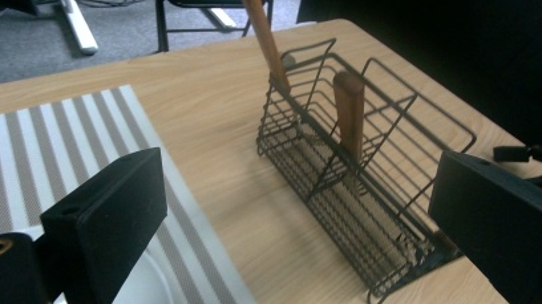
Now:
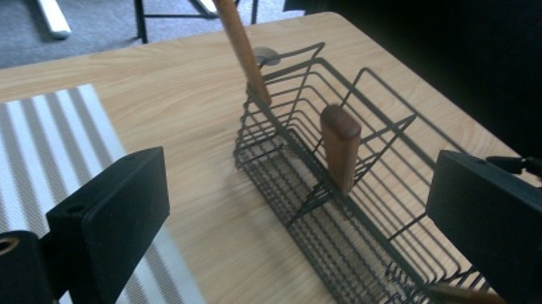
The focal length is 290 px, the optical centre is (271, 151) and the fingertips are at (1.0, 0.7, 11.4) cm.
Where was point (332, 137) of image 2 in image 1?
[341, 94]
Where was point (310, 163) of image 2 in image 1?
[328, 141]
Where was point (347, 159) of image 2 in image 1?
[355, 117]
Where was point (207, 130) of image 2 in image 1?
[232, 123]
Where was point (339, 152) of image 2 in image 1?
[348, 109]
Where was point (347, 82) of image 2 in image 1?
[356, 73]
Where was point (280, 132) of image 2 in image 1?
[301, 114]
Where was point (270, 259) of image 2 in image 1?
[291, 232]
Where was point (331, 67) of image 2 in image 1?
[342, 60]
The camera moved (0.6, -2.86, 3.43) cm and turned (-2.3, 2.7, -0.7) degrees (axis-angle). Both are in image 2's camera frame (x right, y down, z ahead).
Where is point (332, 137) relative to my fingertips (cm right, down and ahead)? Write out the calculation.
Match in image 1: (341, 94)
Lens distortion: small
With the camera's turn undone = (341, 94) rotated by (2.3, -2.7, 0.7) degrees = (328, 83)
Disparity in y = 83 - 137 = -54 px
Pixels from centre = 83 - 151 = -68 px
Depth = (focal length * move down - pixels from centre * move ahead) / disparity = (290 * (-2.86) - (-68) * 3.43) / (-54) = (-829.4 - (-233.24)) / (-54) = -596.16 / (-54) = 11.0 cm
Right of the camera = (x - centre x) * depth / focal length = (332 - 271) * 11.0 / 290 = 2.3 cm
Down from the camera = (y - centre y) * depth / focal length = (137 - 151) * 11.0 / 290 = -0.5 cm
From the fingertips = (right, down, depth) - fingertips = (2.3, -0.5, 11.0) - (1.0, 0.7, 11.4) = (1.3, -1.2, -0.4) cm
Would closing now pinch that exact spot? maybe
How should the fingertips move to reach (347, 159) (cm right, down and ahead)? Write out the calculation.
Match in image 1: (355, 117)
Lens distortion: small
With the camera's turn undone = (355, 117) rotated by (2.3, -2.7, 0.7) degrees = (341, 107)
Disparity in y = 107 - 159 = -52 px
Pixels from centre = 107 - 151 = -44 px
Depth = (focal length * move down - pixels from centre * move ahead) / disparity = (290 * (-2.86) - (-44) * 3.43) / (-52) = (-829.4 - (-150.92)) / (-52) = -678.48 / (-52) = 13.0 cm
Right of the camera = (x - centre x) * depth / focal length = (347 - 271) * 13.0 / 290 = 3.4 cm
Down from the camera = (y - centre y) * depth / focal length = (159 - 151) * 13.0 / 290 = 0.4 cm
From the fingertips = (right, down, depth) - fingertips = (3.4, 0.4, 13.0) - (1.0, 0.7, 11.4) = (2.4, -0.3, 1.6) cm
Would closing now pinch that exact spot? no
